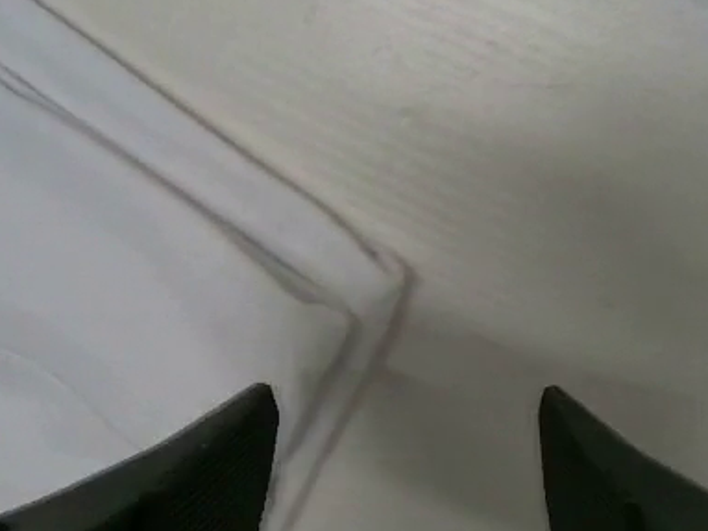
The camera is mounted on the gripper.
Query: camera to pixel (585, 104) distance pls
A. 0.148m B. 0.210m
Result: A. 0.148m
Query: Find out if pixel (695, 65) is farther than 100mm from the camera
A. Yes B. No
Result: A. Yes
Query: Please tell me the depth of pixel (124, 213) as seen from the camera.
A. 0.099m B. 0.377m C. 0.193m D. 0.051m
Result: C. 0.193m
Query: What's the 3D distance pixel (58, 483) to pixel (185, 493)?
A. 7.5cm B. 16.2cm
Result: B. 16.2cm
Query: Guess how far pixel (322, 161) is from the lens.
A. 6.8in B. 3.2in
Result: A. 6.8in
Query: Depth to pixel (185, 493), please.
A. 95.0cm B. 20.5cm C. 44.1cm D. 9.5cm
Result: D. 9.5cm
